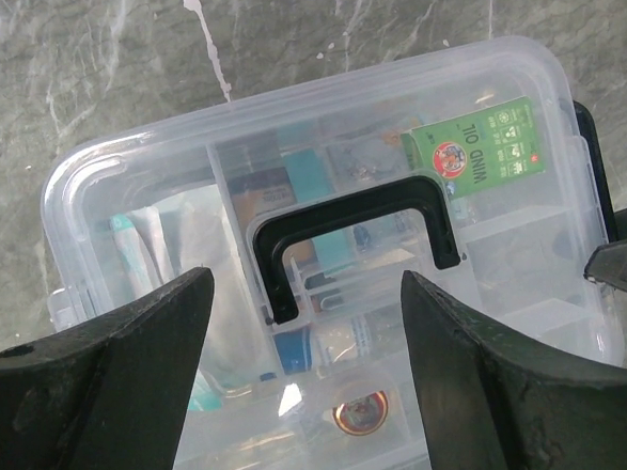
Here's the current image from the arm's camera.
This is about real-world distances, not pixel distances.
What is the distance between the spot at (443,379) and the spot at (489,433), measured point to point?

Roughly 2.7 centimeters.

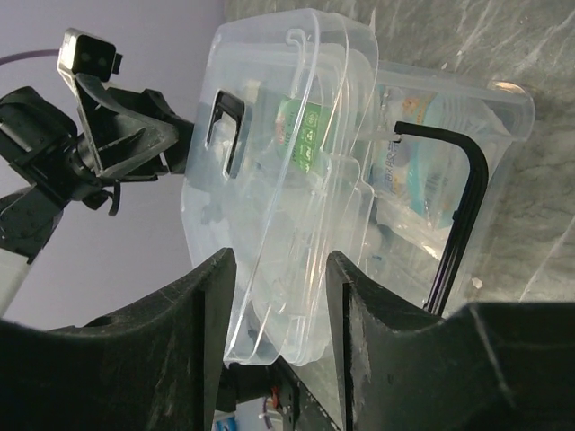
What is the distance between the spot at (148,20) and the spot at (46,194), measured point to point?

Roughly 48.8 centimeters.

